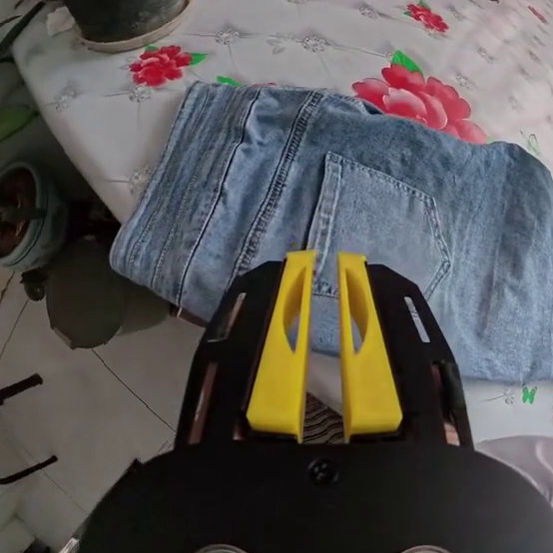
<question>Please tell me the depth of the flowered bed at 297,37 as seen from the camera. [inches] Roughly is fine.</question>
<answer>15</answer>
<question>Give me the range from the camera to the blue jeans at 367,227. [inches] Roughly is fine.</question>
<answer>12</answer>
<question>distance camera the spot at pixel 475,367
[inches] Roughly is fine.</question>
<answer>12</answer>
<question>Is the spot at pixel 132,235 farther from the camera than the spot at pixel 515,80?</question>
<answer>No.</answer>
